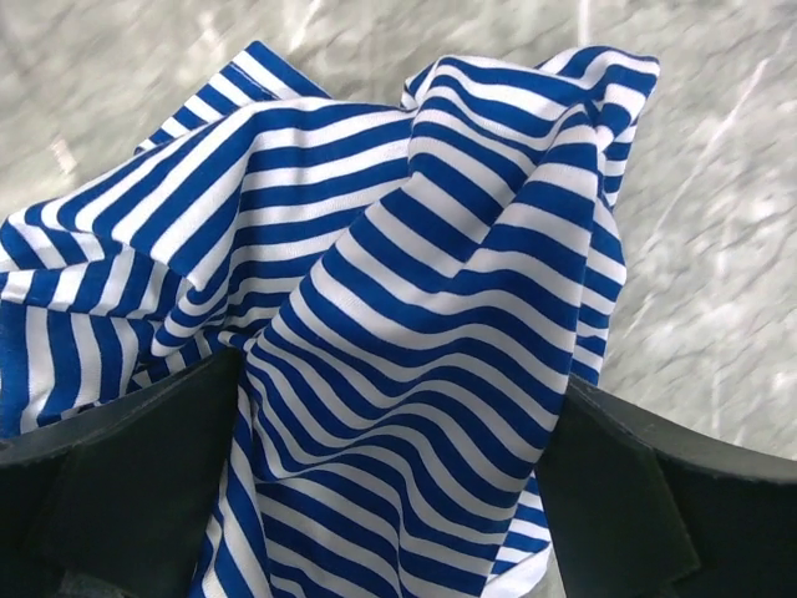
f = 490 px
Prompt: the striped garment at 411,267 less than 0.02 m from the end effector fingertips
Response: nope

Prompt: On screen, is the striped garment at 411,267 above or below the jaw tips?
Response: above

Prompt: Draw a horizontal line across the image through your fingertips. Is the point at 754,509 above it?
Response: nope

